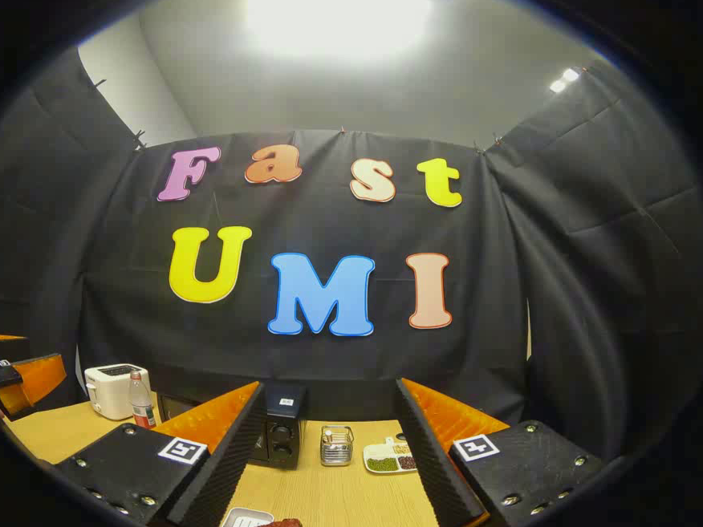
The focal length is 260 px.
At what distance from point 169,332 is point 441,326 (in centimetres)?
96.1

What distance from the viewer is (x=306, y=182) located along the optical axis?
0.969 meters

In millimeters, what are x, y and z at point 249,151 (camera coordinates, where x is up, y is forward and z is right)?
(605, 1028, -461)

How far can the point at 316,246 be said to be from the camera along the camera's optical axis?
871 millimetres

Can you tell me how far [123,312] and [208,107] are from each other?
1955 mm

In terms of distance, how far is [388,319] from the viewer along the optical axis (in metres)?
0.817

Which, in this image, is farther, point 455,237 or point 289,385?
point 455,237

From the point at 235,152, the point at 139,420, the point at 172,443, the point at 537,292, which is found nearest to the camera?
the point at 172,443

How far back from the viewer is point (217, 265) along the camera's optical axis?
80.3 centimetres

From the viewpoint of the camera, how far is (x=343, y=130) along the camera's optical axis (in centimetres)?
115.6

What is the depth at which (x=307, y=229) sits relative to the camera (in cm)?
89.1

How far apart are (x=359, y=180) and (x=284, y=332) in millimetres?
713

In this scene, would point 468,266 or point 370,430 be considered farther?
point 468,266

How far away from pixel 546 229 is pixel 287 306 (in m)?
1.043

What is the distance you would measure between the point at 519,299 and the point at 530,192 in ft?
1.715

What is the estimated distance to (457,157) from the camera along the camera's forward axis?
1.166 metres

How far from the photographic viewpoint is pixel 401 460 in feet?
1.362

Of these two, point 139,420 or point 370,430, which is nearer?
point 139,420

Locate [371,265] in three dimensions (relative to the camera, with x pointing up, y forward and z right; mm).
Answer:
(-9, 870, 70)

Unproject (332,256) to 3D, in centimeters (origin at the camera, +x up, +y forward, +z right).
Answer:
(2.8, 86.4, -6.3)

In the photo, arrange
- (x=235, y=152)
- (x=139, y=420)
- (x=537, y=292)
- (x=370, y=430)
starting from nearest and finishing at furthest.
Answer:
(x=139, y=420), (x=370, y=430), (x=537, y=292), (x=235, y=152)

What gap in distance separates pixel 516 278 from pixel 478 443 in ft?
3.344

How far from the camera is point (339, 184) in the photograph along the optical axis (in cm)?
98.2
